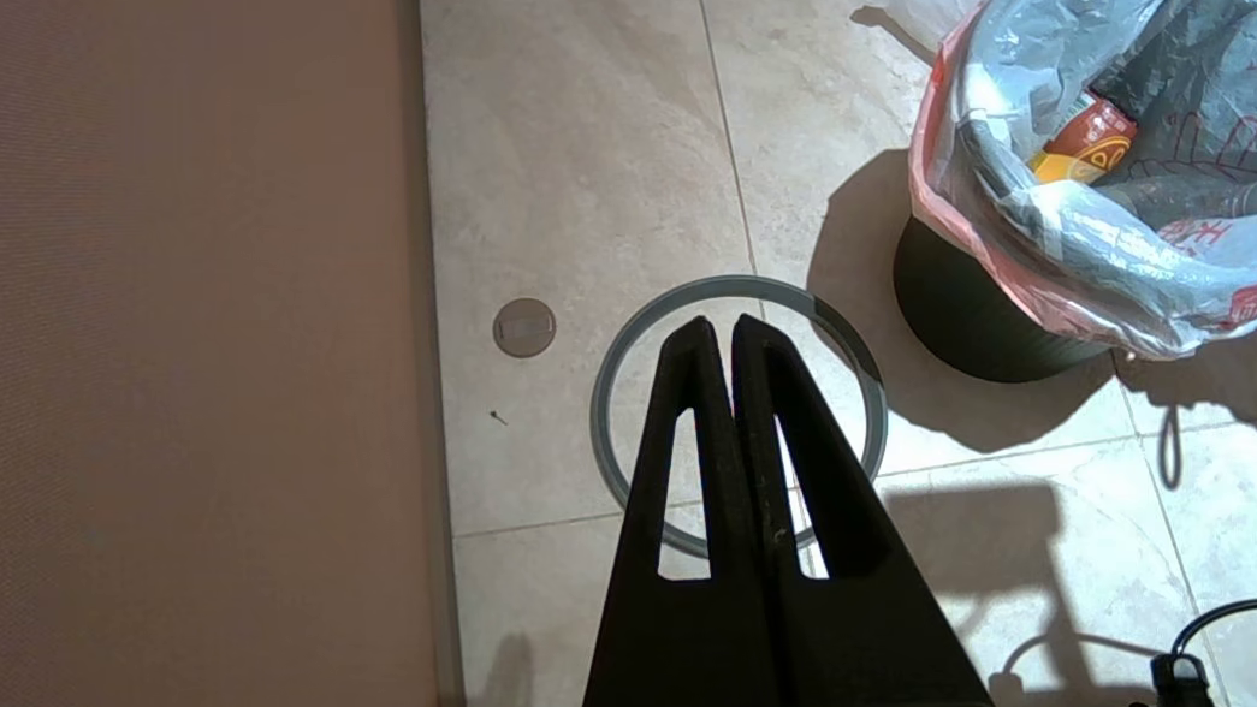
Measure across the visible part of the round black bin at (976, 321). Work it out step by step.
Real size ≈ 16.3 cm
Endpoints: (894, 267), (1054, 373)
Apparent size = √((1054 - 894)² + (373 - 267)²) = 192 px
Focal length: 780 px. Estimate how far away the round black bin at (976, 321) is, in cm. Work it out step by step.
Distance from the camera = focal length · real size / apparent size = 780 · 16.3 / 192 = 66.2 cm
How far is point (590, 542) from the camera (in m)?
0.667
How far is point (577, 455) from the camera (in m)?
0.687
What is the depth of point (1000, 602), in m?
0.641
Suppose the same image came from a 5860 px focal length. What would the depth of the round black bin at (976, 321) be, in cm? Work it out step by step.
Distance from the camera = focal length · real size / apparent size = 5860 · 16.3 / 192 = 497.5 cm
